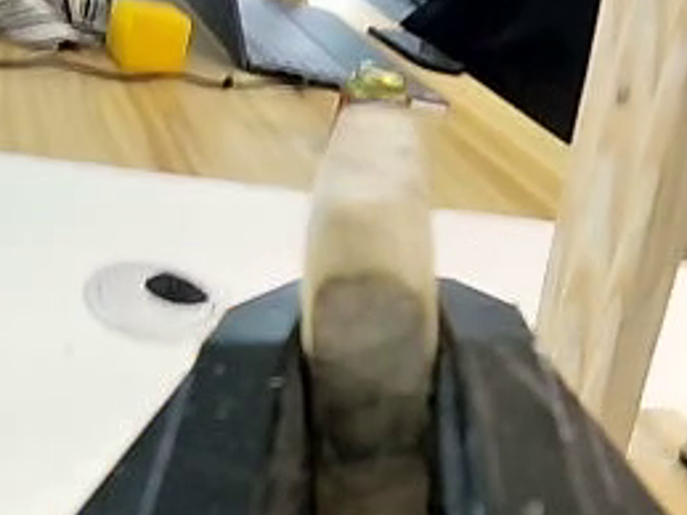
From the look of it, the point at (x=351, y=476) is 8.0 centimetres from the camera.
Measured from the camera, the point at (x=282, y=27) is 92.4 centimetres away.
The point at (x=362, y=503) sits 8.1 centimetres from the camera.
Of the two, the point at (x=314, y=57) and the point at (x=401, y=149), the one nearest the camera is the point at (x=401, y=149).
The estimated depth of the point at (x=356, y=165) from the camera is 8.1 centimetres.
Measured point to point, the point at (x=351, y=476) and the point at (x=282, y=27) are 89.5 centimetres apart.
As the crow flies, the point at (x=362, y=503) to the point at (x=210, y=155) is 49.1 centimetres.
The depth at the point at (x=210, y=155) is 55.4 centimetres.
